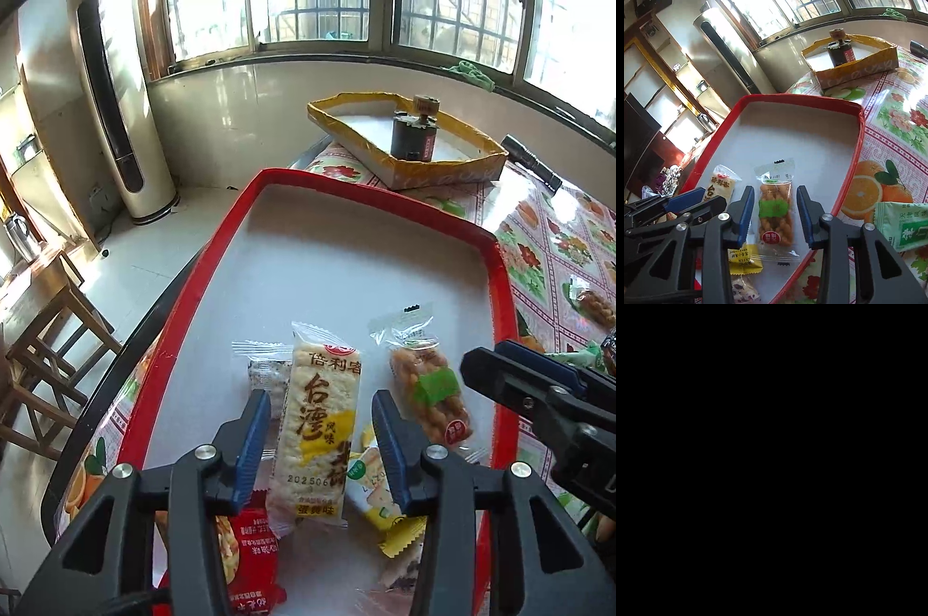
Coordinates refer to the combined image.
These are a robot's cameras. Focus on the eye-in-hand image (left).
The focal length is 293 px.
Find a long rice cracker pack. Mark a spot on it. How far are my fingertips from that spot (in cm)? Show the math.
Where the fingertips would meet: at (321, 396), depth ≈ 13.1 cm
Long rice cracker pack: at (319, 426), depth ≈ 11.5 cm
Ahead = object depth - fingertip depth = 11.5 - 13.1 = -1.6 cm
Right of the fingertips ≈ 0.0 cm
Down from the fingertips ≈ 0.9 cm
Distance = √(ahead² + right² + down²) = √((-1.6)² + 0.0² + 0.9²) = 1.8 cm
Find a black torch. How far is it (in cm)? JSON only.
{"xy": [530, 161], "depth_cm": 40.7}
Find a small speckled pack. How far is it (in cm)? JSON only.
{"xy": [265, 372], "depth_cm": 14.4}
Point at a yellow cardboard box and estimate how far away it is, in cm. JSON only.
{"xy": [446, 172], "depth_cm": 26.7}
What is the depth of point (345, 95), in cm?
40.6
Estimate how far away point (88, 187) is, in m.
1.253
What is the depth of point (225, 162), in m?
1.516
